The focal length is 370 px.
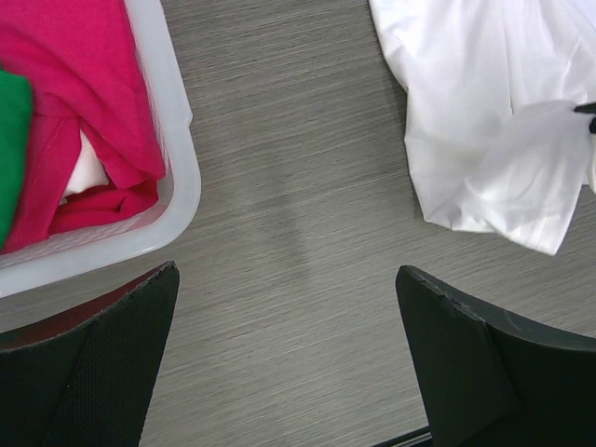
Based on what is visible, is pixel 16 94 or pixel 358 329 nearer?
pixel 16 94

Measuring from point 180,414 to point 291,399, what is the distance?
3.63 inches

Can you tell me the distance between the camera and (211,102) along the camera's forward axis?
29.8 cm

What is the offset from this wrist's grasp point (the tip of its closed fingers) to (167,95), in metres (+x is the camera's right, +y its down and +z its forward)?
(-0.067, -0.088, 0.045)

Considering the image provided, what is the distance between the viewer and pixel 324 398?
310mm

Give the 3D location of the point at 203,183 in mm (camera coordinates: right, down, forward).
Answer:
(-78, -34, 298)

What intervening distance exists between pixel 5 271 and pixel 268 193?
0.180 m

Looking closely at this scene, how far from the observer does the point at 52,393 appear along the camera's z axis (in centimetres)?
7.0

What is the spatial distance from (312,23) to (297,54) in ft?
0.098

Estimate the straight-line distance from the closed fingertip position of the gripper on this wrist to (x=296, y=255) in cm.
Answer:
15.8

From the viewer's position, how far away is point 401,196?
1.043 ft

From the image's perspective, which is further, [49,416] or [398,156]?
[398,156]

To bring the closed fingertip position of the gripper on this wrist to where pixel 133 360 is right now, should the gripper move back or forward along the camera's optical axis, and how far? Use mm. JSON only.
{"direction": "back", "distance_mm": 44}

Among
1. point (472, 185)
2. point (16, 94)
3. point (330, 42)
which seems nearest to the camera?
point (16, 94)

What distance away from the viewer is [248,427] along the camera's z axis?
0.303 m

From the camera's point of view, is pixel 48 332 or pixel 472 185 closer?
pixel 48 332

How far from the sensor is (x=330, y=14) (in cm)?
31.0

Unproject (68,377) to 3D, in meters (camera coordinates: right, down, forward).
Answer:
(-0.048, 0.031, 0.075)

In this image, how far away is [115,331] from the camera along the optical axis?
0.312 feet

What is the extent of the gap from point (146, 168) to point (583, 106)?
0.288 metres

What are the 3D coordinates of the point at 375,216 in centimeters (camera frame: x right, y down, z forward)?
(6.6, -0.8, 31.5)

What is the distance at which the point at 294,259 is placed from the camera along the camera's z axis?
30.7cm

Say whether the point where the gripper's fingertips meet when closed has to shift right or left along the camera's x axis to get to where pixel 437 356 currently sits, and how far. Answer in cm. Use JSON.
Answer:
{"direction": "right", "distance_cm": 4.5}

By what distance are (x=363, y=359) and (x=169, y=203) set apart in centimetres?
21.5

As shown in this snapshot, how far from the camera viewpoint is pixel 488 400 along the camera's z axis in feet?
0.267

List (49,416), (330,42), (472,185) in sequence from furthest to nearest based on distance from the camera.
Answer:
(330,42), (472,185), (49,416)

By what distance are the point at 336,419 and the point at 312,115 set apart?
0.852ft
